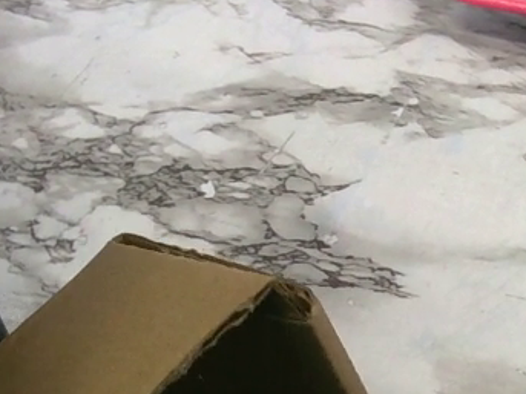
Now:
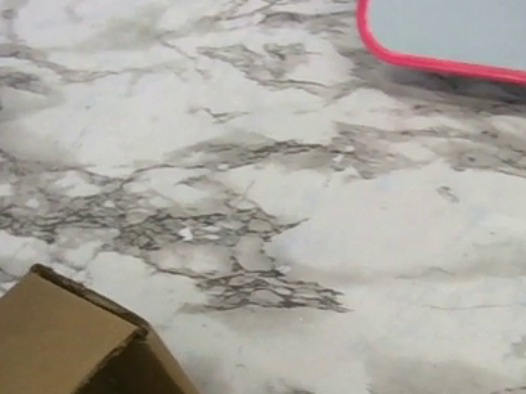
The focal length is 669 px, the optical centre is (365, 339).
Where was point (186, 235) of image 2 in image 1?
[207, 191]
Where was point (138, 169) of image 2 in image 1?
[153, 111]
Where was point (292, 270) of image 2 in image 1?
[339, 241]
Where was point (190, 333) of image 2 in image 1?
hidden
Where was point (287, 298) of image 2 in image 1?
[333, 275]
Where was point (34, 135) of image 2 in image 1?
[29, 66]
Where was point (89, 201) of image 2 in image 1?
[90, 145]
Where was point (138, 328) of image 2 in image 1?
moved
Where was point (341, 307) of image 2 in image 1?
[402, 291]
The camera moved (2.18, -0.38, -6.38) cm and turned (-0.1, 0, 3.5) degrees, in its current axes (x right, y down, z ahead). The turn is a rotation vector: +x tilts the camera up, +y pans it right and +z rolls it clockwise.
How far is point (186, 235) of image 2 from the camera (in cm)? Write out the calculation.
In image 1: (207, 191)
Lens distortion: small
With the camera's turn undone = (207, 191) rotated by (0.1, 0, -3.5) degrees = (198, 200)
Parallax in y = 200 − 235 = -35 px
Pixels from centre = 200 − 339 = -139 px
Depth = (focal length × move down − pixels from centre × move ahead) / parallax = (669 × (-0.38) − (-139) × (-6.38)) / (-35) = (-254.22 − 886.82) / (-35) = -1141.04 / (-35) = 32.6 cm
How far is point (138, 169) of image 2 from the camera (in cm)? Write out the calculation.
In image 1: (153, 111)
Lens distortion: small
With the camera's turn undone = (153, 111) rotated by (0.1, 0, -3.5) degrees = (139, 123)
Parallax in y = 123 − 169 = -46 px
Pixels from centre = 123 − 339 = -216 px
Depth = (focal length × move down − pixels from centre × move ahead) / parallax = (669 × (-0.38) − (-216) × (-6.38)) / (-46) = (-254.22 − 1378.08) / (-46) = -1632.3 / (-46) = 35.5 cm
